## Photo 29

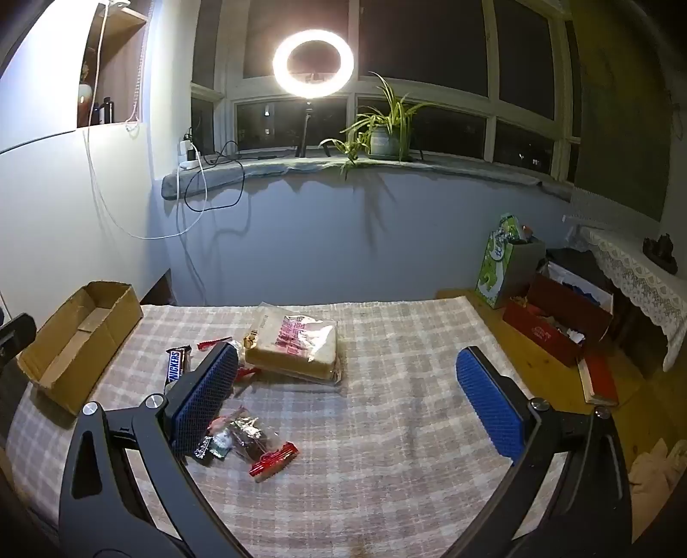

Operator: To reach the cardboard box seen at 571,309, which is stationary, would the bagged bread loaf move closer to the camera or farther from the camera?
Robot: farther
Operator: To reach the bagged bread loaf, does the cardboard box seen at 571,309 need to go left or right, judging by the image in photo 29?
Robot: left
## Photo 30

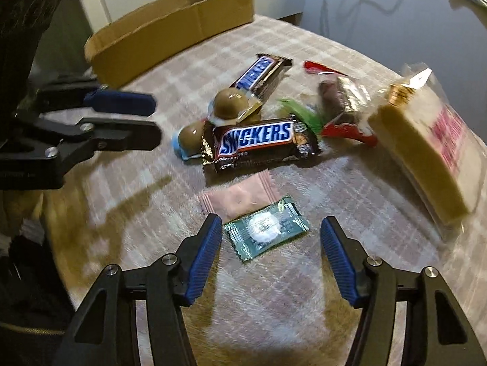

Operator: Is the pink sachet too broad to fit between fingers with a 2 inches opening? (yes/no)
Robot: no
